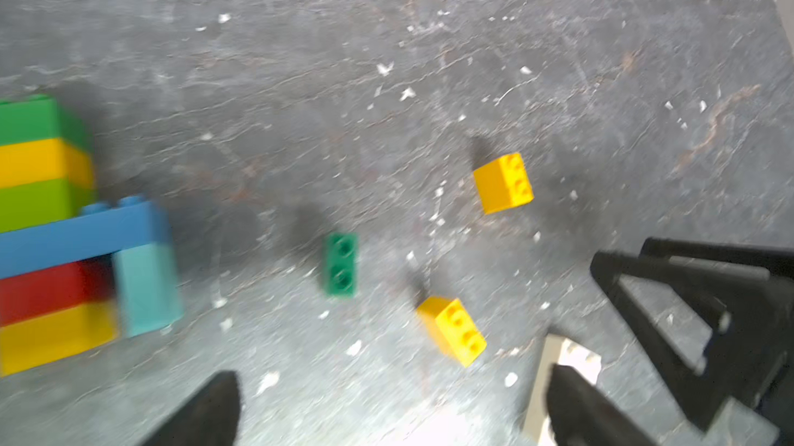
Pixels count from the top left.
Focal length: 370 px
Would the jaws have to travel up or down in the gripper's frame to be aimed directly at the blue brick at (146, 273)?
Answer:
down
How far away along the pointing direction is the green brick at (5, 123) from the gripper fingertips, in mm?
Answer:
103mm
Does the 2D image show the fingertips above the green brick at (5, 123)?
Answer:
no
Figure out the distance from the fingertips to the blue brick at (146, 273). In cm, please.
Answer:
14.4cm
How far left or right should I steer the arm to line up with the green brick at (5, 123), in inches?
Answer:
left: 7.2in
